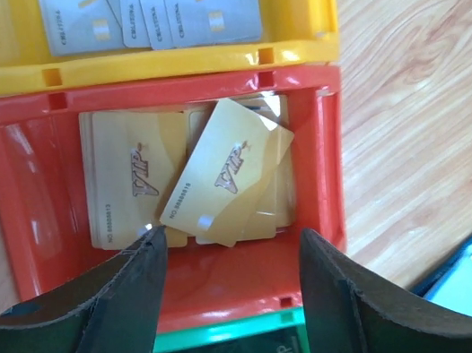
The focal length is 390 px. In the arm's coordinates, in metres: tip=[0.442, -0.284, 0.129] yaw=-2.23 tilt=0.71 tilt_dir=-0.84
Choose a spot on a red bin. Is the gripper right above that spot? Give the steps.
Red bin: pixel (1, 203)
Spot straight below the gripper: (209, 188)
Offset right in the picture ≈ -0.096 m
Offset up in the picture ≈ 0.005 m, after correcting for the viewing angle (in raw pixels, the point is below the landing spot)
Picture right, in the arm's axes = (cos(yaw), sin(yaw)) = (cos(-2.23), sin(-2.23)) = (-0.612, -0.790)
Picture up, in the arm's axes = (-sin(yaw), cos(yaw)) = (0.790, -0.612)
Move = offset right × picture right + offset up × picture up = -0.096 × (-0.612, -0.790) + 0.005 × (0.790, -0.612) = (0.063, 0.073) m
Target = tip + move = (0.442, -0.284) + (0.063, 0.073) = (0.505, -0.211) m
Distance to move = √(0.063² + 0.073²) = 0.096 m
Lined up (within 0.02 m)? 0.096 ≥ 0.02, so no
